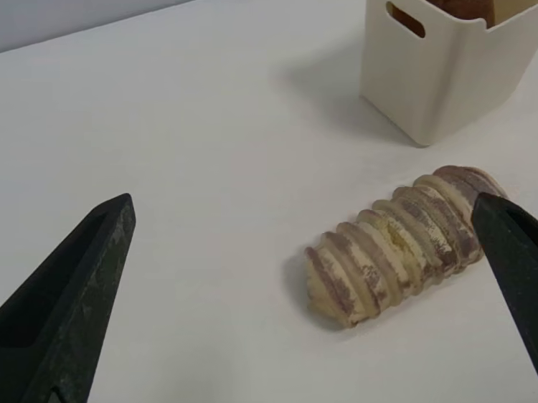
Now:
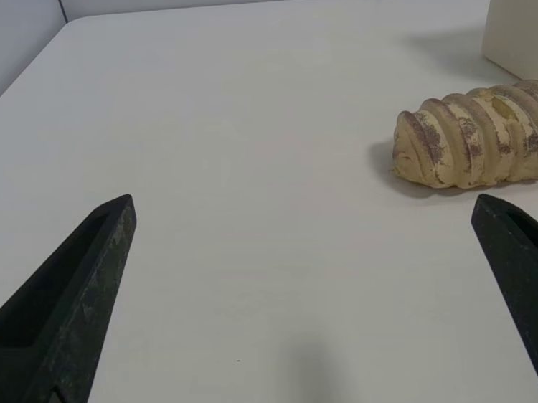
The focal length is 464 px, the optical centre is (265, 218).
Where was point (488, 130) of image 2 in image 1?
[389, 274]
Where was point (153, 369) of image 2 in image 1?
out of view
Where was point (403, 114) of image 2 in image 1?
[308, 253]
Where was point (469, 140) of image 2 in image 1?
[375, 288]
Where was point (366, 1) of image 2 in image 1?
[227, 3]
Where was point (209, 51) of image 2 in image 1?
[77, 128]
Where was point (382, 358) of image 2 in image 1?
out of view
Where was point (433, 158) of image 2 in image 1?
[347, 311]
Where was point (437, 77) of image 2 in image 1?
[325, 136]
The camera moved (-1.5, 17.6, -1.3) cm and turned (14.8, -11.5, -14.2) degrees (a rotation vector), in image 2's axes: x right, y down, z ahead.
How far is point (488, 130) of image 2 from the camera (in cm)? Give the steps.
In image 1: (389, 274)
Lens distortion: small
Corrected for the turn = (389, 274) rotated by (-14.8, 11.5, 14.2) degrees = (473, 459)
Shift in y = 459 - 130 = 329 px
Pixels from centre = 459 - 218 = 241 px
Depth = (focal length · move down - pixels from centre · move ahead) / shift = (464 · 17.6 - 241 · (-1.3)) / 329 = (8166.4 - (-313.3)) / 329 = 8479.7 / 329 = 25.8 cm
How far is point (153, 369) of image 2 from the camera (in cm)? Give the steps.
In image 1: out of view, so can't triangulate
Depth ≈ 19.9 cm
